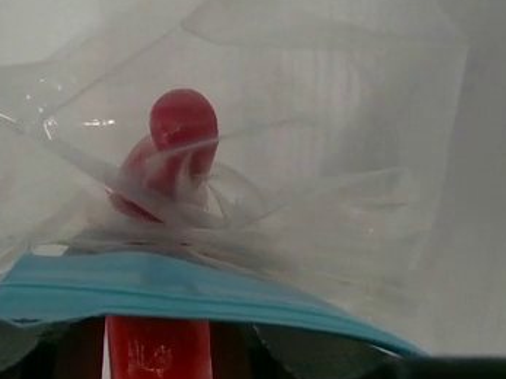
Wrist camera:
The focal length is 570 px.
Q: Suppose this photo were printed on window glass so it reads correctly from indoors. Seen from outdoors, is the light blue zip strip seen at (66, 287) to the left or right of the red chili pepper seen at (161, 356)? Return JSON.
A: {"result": "right"}
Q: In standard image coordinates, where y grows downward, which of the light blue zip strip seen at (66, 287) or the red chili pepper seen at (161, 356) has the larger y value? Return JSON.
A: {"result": "the red chili pepper"}
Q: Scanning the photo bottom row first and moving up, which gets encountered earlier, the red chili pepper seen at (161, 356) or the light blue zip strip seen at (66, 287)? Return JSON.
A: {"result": "the red chili pepper"}
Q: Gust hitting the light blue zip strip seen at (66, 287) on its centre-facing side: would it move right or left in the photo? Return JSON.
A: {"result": "left"}
